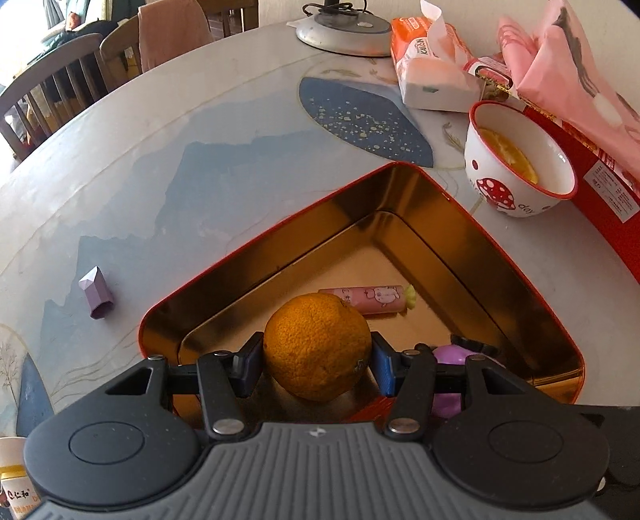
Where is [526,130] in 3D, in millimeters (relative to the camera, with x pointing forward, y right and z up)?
(218, 205, 134)

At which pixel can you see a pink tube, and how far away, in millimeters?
(366,299), 169 millimeters

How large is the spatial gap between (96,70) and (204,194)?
0.888 meters

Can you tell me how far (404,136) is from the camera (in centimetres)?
26.8

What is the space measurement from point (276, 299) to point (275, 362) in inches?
2.64

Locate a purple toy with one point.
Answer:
(449, 355)

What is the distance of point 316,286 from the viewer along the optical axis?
19.3cm

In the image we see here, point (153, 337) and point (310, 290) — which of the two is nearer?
point (153, 337)

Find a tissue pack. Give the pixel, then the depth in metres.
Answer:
[432, 67], 0.242 metres

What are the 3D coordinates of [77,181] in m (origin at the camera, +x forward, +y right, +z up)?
(0.230, -0.252, 0.089)

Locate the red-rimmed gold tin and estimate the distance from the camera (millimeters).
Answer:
[400, 176], 172 millimeters

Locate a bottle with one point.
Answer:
(15,488)

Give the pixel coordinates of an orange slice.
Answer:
[520,164]

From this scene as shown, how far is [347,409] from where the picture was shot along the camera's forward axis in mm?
162

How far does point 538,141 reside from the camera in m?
0.215

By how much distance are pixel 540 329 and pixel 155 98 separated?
0.443m

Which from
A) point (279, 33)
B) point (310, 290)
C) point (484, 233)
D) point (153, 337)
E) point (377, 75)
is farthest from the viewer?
point (279, 33)

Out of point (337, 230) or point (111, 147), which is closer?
point (337, 230)

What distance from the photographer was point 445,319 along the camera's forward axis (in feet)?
0.614

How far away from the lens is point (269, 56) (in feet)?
1.102

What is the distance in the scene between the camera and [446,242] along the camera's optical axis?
0.596 ft

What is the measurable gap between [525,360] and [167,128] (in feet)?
1.249

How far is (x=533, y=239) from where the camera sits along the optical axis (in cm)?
22.6
